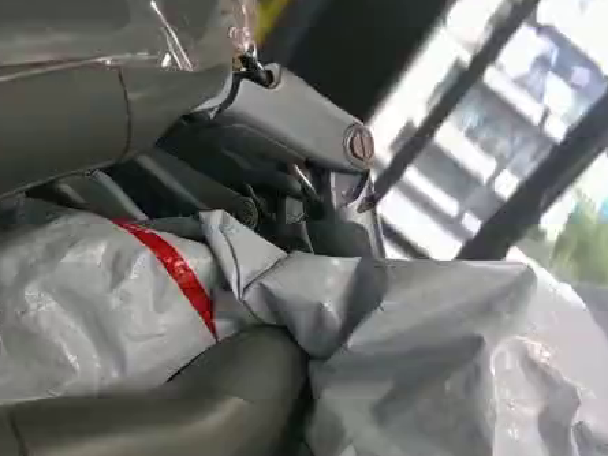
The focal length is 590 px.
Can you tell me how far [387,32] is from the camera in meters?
0.255

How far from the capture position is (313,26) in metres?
0.268

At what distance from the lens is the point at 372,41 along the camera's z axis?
0.259 meters

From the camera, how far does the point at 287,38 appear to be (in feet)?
0.902
